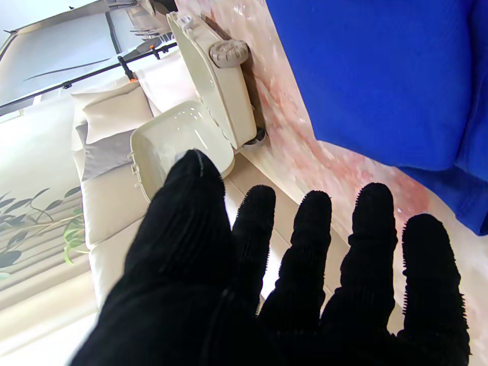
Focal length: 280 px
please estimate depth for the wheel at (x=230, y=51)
0.407 metres.
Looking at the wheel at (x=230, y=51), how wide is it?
0.057 metres.
